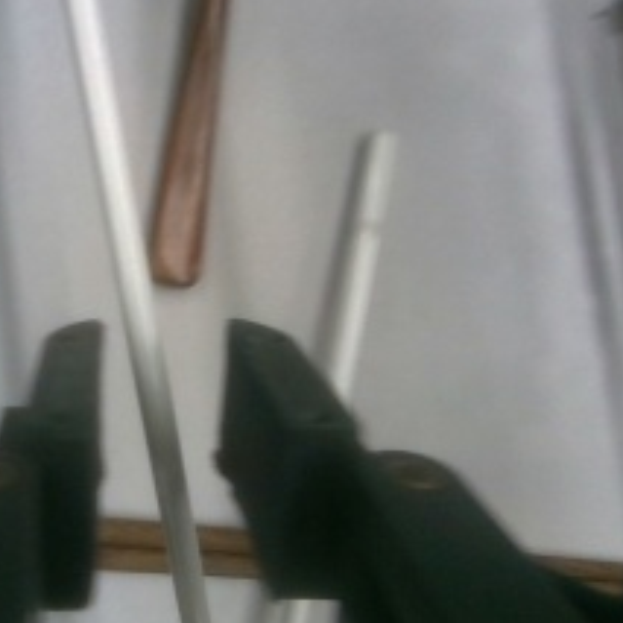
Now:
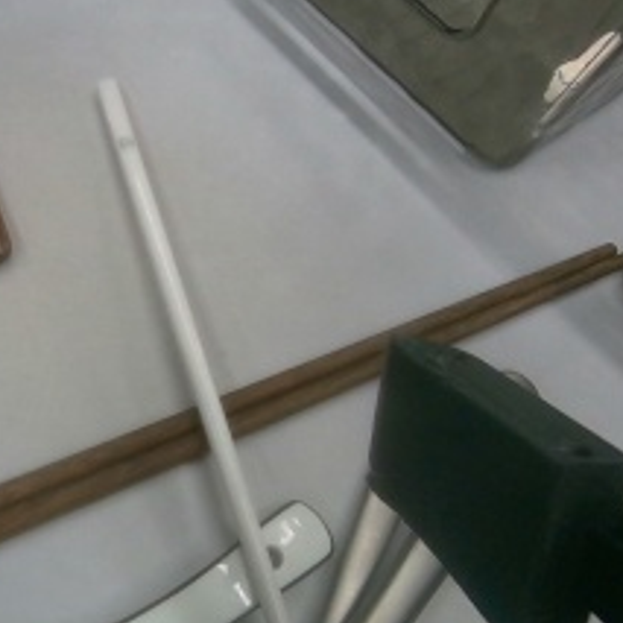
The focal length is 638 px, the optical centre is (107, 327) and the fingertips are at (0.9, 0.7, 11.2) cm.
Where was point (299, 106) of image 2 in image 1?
[554, 269]
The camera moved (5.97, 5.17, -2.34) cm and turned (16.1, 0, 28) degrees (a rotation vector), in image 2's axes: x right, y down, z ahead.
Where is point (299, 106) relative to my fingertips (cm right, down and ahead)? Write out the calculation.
Same point in image 1: (554, 269)
Lens distortion: small
Without the rotation = (554, 269) rotated by (-16.1, 0, -28) degrees = (505, 244)
Parallax in x = 505 - 299 = 206 px
Pixels from centre = 505 - 107 = 398 px
Depth = (focal length * move right - pixels from centre * move ahead) / parallax = (638 * 5.97 - 398 * (-2.34)) / 206 = (3808.86 - (-931.32)) / 206 = 4740.18 / 206 = 23.0 cm
Right of the camera = (x - centre x) * depth / focal length = (299 - 107) * 23.0 / 638 = 6.9 cm
Down from the camera = (y - centre y) * depth / focal length = (106 - 327) * 23.0 / 638 = -8.0 cm
From the fingertips = (right, down, depth) - fingertips = (6.9, -8.0, 23.0) - (0.9, 0.7, 11.2) = (6.0, -8.7, 11.8) cm
Between the fingers? no
